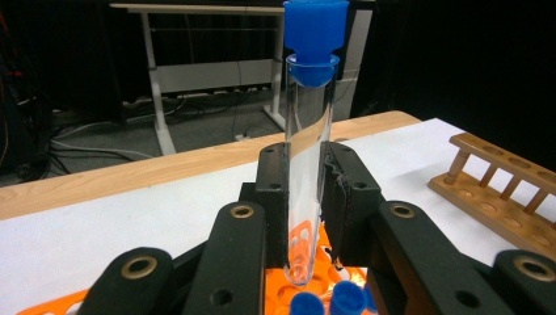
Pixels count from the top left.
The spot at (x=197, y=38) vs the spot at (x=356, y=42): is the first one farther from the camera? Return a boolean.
false
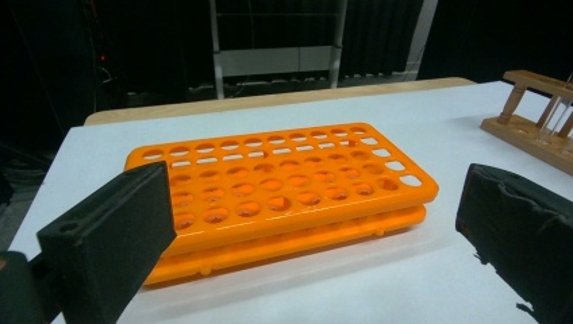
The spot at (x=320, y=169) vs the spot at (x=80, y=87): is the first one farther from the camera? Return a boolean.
false
